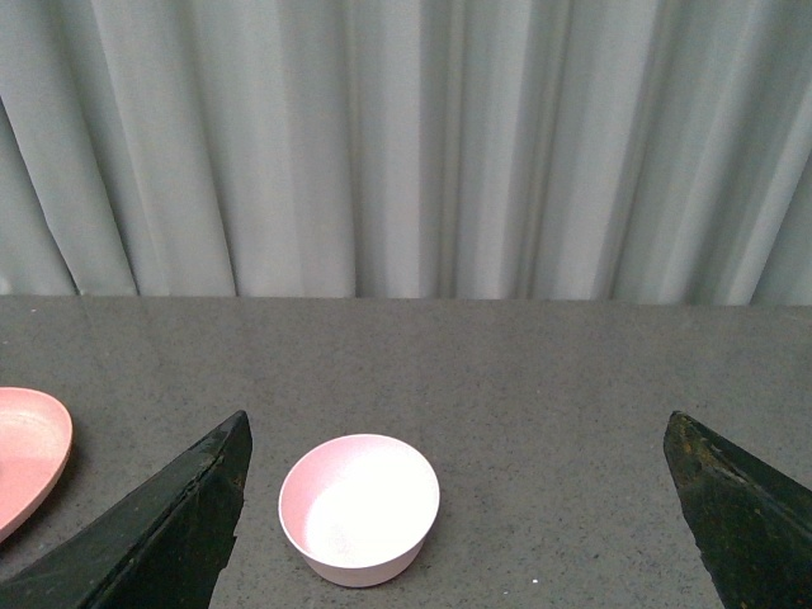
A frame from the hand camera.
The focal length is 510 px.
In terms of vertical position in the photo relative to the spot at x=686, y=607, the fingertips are further up.
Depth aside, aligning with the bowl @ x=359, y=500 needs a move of 4.9 centimetres left and 28.8 centimetres down.
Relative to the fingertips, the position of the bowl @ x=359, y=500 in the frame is lower.
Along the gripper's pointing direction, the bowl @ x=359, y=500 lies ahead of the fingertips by 21.7 centimetres.
